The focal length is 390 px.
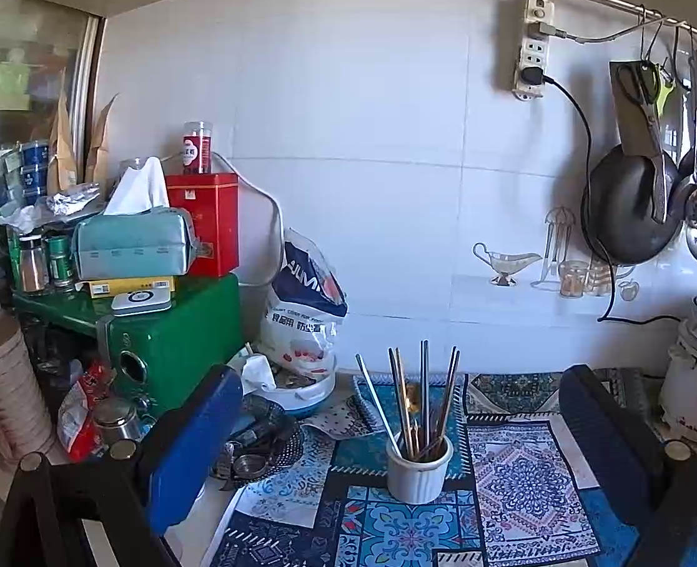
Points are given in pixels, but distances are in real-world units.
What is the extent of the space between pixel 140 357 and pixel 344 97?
0.544 m

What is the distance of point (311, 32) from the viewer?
1.994ft

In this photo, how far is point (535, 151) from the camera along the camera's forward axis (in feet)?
1.965

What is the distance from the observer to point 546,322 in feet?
2.270

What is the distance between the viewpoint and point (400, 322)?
74.8 cm

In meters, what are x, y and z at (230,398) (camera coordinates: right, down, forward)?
(-0.038, 0.036, 0.113)

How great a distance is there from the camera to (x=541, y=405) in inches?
28.02

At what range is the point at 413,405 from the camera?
55.0 cm

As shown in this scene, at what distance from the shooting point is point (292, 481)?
0.546 meters

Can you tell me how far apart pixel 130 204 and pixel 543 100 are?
74.2 centimetres

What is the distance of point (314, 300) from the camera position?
644mm

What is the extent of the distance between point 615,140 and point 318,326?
0.650 meters

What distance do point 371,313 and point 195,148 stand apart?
0.467 m

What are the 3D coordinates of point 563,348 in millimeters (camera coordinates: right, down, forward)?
(442, 142, 701)

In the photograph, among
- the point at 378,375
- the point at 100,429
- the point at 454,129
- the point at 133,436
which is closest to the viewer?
the point at 100,429

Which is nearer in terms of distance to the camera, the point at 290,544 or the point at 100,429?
the point at 100,429

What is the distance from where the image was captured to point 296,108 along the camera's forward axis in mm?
658

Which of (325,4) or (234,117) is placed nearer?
(325,4)

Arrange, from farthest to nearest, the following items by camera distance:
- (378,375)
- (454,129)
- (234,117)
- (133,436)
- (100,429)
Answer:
(378,375) > (234,117) > (454,129) > (133,436) > (100,429)

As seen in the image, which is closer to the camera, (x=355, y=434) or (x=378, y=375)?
(x=355, y=434)

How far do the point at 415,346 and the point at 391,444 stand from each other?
28.1 centimetres

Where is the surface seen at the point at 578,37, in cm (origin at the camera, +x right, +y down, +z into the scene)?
(37.3, -41.4, 45.9)

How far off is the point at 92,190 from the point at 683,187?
1.101m
